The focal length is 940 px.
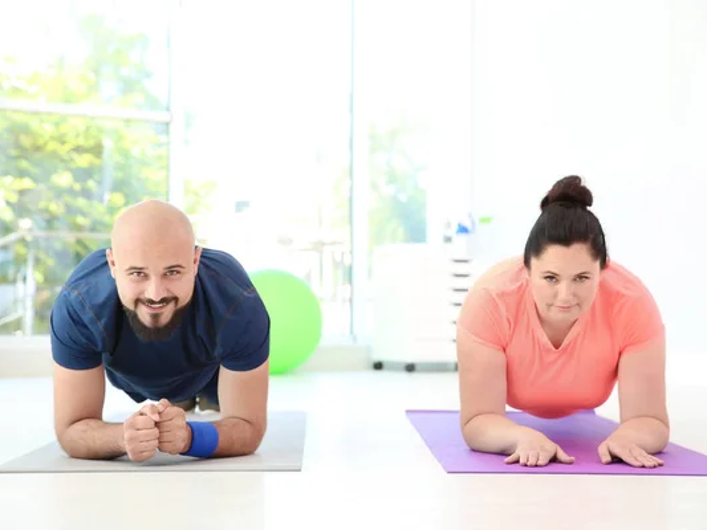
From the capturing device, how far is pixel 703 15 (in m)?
5.10

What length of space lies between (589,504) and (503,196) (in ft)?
13.9

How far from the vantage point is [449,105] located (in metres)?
6.37

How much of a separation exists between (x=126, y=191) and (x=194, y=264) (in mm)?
3666

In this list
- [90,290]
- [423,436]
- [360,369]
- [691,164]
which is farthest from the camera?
[360,369]

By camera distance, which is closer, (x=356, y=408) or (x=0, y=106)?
(x=356, y=408)

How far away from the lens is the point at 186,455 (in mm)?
2468

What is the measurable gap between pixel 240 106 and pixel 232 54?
0.33 m

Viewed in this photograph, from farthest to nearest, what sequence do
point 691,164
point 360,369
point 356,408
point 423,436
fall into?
point 360,369, point 691,164, point 356,408, point 423,436

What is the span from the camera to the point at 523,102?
5.97m

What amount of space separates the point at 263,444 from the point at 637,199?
3255 millimetres

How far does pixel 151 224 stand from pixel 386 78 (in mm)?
4240

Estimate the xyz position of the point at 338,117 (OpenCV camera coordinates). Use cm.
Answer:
(-10, -98, 622)

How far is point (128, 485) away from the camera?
218 centimetres

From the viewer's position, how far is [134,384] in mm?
2674

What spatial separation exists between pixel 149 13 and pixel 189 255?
398 cm

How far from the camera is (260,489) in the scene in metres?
2.15

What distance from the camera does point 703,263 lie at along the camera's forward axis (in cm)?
495

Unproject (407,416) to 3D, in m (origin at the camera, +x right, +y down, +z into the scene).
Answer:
(0.21, 0.59, 3.62)

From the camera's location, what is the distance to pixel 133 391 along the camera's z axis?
2833 millimetres

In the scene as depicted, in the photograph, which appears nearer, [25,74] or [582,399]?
[582,399]

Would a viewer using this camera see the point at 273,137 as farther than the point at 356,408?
Yes

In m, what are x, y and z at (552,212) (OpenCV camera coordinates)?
(0.53, -0.14, 2.49)
